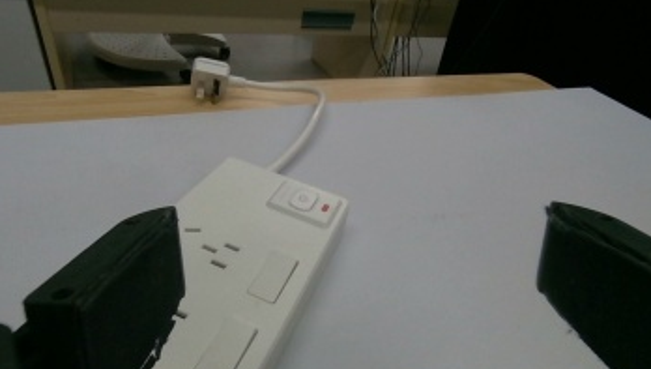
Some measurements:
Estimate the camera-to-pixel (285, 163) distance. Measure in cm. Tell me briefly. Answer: 30.3 centimetres.
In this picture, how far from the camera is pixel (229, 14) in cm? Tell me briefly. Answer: Somewhere near 133.0 centimetres.
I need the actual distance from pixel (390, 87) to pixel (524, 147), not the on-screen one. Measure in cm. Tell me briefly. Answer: About 17.7 centimetres, straight-line.
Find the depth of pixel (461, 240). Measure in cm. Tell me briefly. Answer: Its depth is about 27.7 centimetres.
